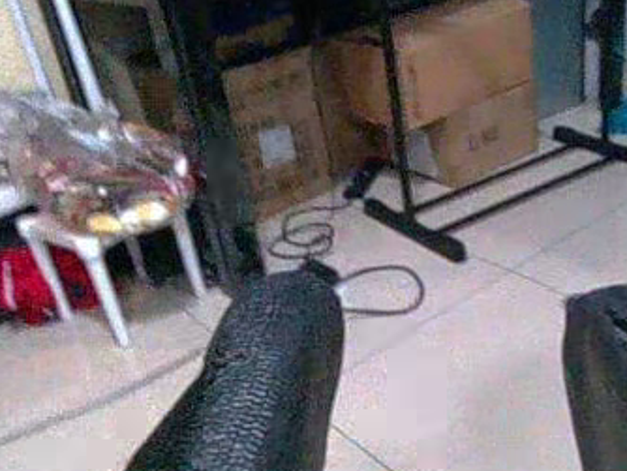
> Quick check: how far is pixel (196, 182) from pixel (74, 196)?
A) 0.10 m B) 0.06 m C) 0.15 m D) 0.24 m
D
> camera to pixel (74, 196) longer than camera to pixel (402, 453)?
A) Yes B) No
A
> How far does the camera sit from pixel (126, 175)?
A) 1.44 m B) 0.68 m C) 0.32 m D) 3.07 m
A
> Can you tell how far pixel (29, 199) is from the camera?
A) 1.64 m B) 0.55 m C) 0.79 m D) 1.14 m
A
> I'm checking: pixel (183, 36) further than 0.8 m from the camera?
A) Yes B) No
A
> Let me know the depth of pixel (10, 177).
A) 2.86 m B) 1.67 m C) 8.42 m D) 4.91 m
B
